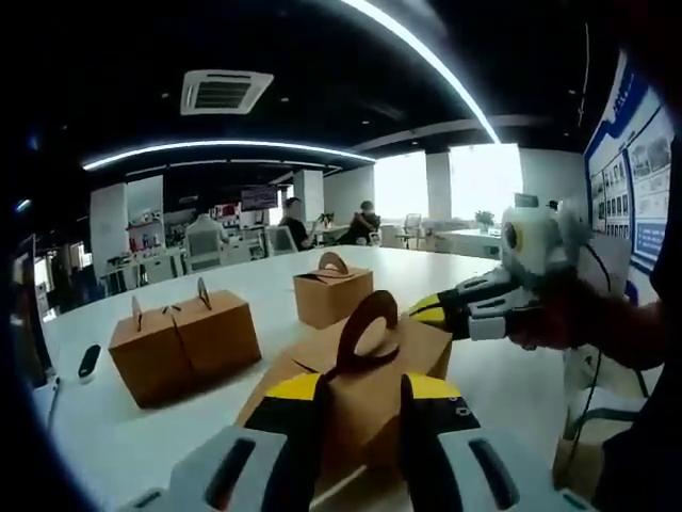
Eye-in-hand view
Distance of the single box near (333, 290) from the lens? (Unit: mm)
About 316 millimetres

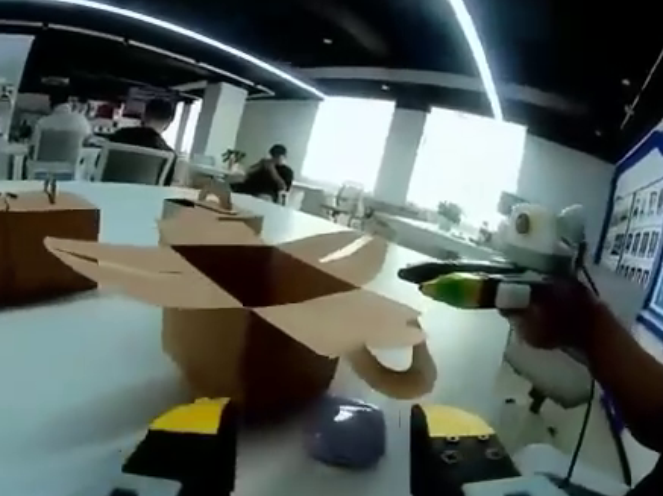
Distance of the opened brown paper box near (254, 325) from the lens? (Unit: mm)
About 152 millimetres

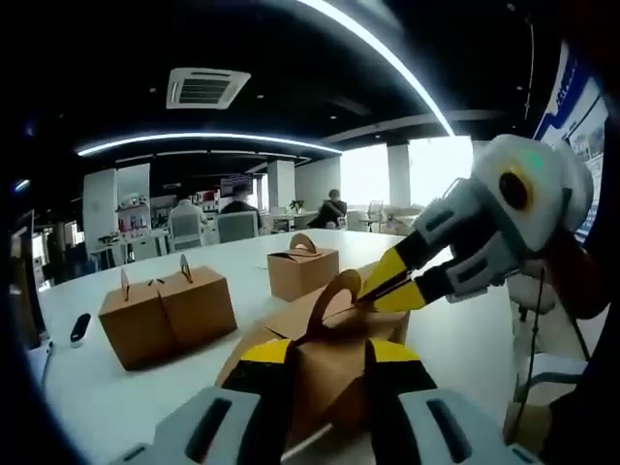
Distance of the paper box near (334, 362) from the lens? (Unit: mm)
About 103 millimetres

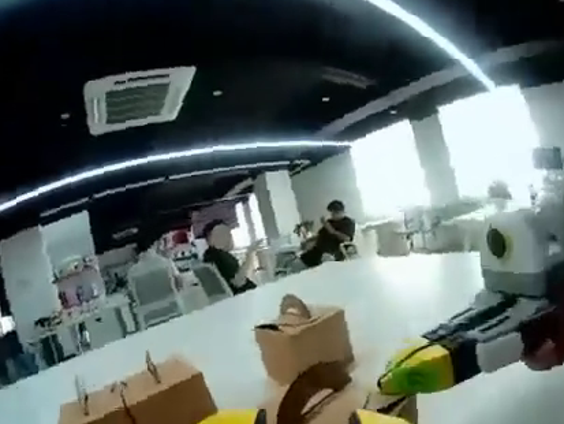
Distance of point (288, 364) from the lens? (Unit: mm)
About 330 millimetres

